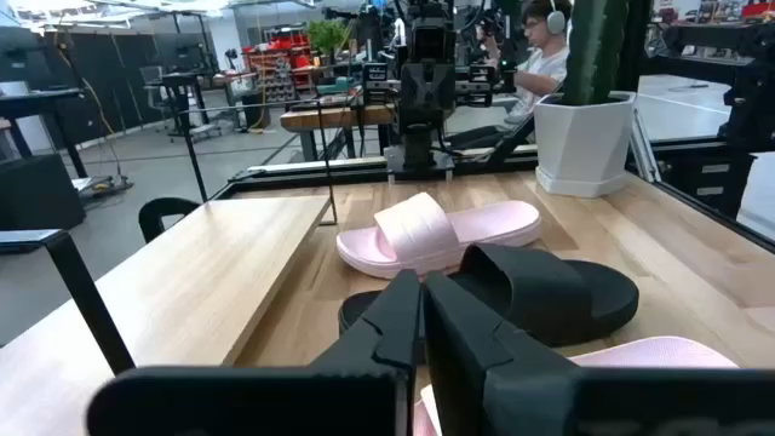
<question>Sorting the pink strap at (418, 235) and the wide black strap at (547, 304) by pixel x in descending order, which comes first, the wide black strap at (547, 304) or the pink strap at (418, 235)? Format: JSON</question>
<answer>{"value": "the wide black strap"}</answer>
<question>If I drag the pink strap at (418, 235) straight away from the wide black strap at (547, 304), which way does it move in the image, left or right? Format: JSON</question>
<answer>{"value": "left"}</answer>
